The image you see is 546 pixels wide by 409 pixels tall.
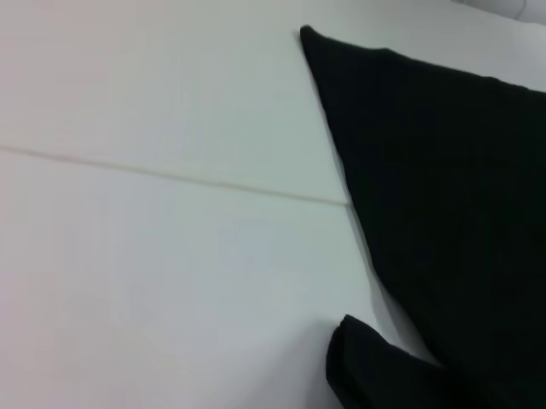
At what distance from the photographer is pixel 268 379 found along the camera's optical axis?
25.0cm

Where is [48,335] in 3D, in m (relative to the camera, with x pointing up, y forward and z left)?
(-0.057, 0.233, 0.097)

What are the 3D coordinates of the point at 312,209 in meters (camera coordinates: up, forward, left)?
(-0.001, 0.353, -0.031)

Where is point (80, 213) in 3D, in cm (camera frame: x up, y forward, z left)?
(-0.3, 28.9, 10.3)

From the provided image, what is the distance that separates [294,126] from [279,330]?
199 millimetres

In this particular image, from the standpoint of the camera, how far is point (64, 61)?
38.8 cm

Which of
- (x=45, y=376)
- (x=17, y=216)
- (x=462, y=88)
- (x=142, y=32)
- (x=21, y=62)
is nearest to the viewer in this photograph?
(x=45, y=376)

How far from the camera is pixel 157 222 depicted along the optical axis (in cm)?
30.2

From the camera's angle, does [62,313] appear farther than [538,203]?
No

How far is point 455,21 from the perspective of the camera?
0.76 meters

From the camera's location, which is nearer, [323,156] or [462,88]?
[323,156]

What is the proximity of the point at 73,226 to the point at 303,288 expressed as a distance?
0.430ft

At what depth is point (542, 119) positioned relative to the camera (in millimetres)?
585

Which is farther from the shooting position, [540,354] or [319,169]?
[319,169]

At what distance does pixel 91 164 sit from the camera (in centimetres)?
32.1

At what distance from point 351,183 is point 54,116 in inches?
8.30

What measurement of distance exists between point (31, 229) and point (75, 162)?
0.198 feet

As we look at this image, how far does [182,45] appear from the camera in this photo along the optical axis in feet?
1.52

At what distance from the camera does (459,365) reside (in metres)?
0.29

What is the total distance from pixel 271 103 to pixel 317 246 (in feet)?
0.52

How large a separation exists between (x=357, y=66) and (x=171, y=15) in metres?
0.19

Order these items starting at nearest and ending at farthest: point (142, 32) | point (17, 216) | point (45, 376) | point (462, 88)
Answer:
point (45, 376) < point (17, 216) < point (142, 32) < point (462, 88)

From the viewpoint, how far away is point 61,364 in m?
0.23
